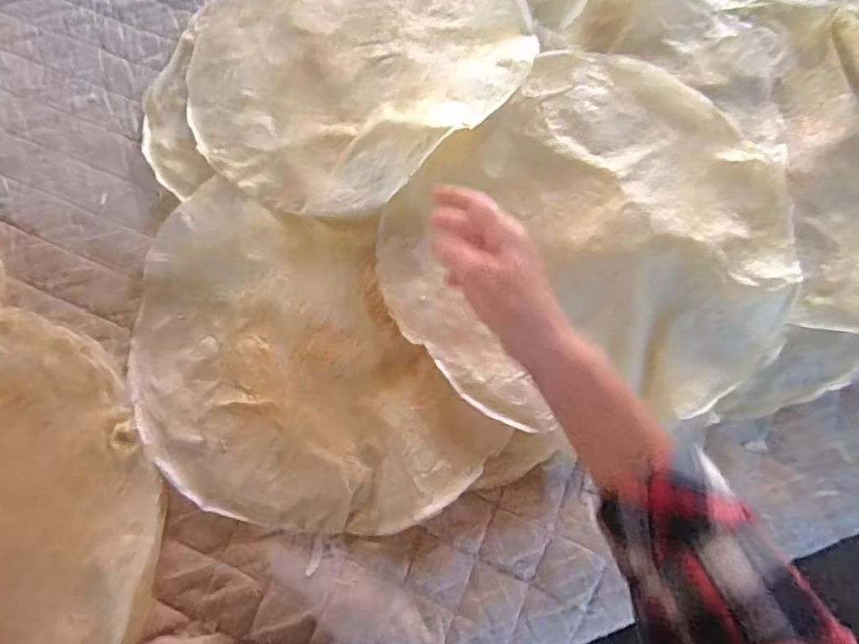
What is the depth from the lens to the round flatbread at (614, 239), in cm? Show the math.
Edge pixels: (376, 247), (796, 247)
True span across the view ≈ 37.4 cm
Apparent span = 796 - 376 = 420 px
Focal length ≈ 540 px
Distance = focal length · true span / apparent span = 540 · 37.4 / 420 = 48.1 cm
